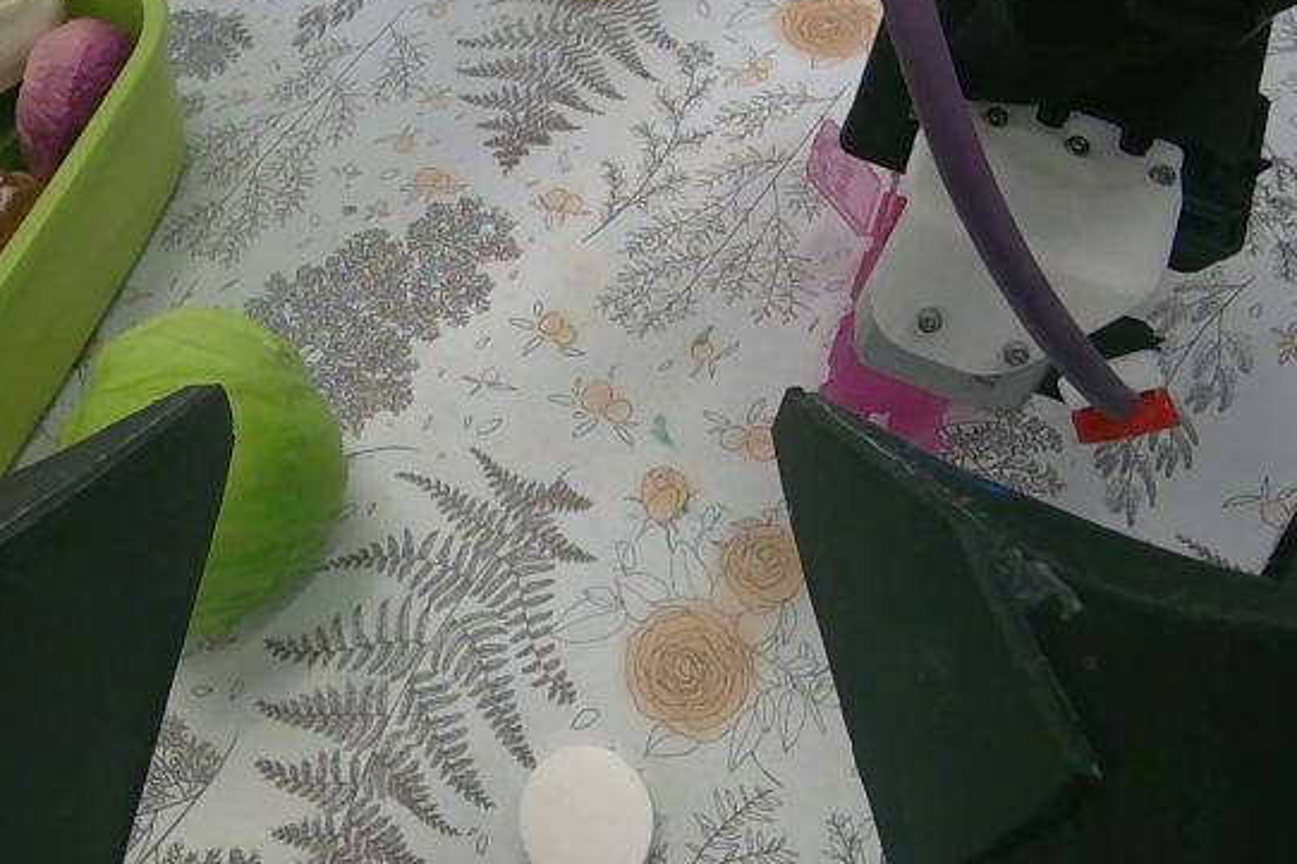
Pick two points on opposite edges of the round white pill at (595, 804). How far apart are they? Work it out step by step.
Actual size: about 3.8 cm
Edge pixels: (520, 804), (649, 804)
Size in pixels = 649 - 520 = 129 px
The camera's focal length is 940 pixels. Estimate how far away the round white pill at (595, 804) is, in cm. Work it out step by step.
Depth = focal length * actual size / size in pixels = 940 * 3.8 / 129 = 27.7 cm
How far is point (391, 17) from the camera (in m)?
0.475
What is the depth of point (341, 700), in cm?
30.2
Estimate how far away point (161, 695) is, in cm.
12.3
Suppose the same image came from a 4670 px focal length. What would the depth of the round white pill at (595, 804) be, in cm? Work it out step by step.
Depth = focal length * actual size / size in pixels = 4670 * 3.8 / 129 = 137.6 cm
